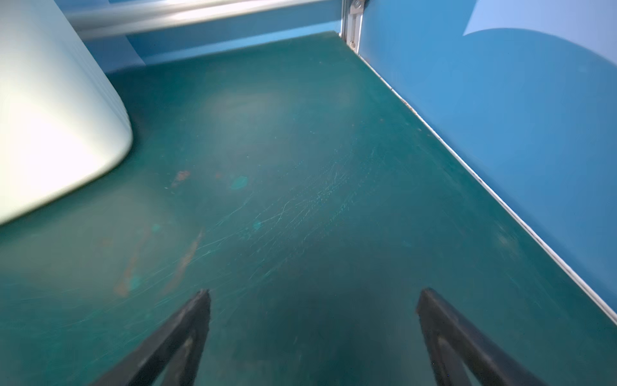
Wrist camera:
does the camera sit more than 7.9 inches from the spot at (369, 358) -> Nope.
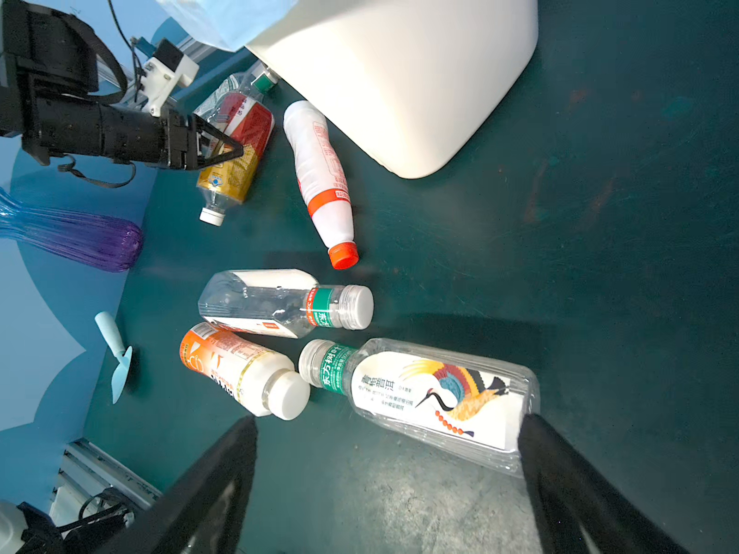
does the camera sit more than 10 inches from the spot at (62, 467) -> Yep.
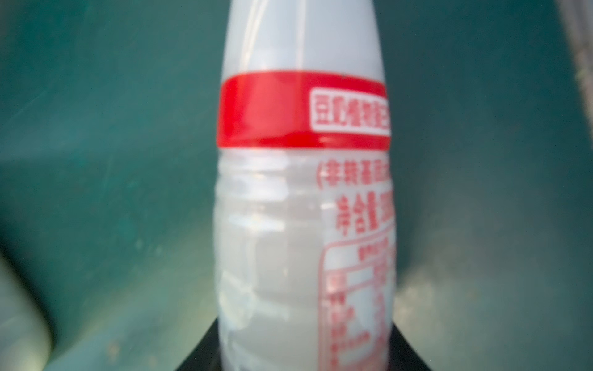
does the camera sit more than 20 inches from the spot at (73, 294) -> Nope.
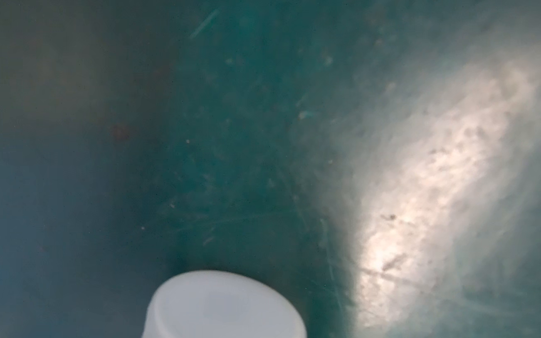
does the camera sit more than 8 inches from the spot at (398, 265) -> Nope.
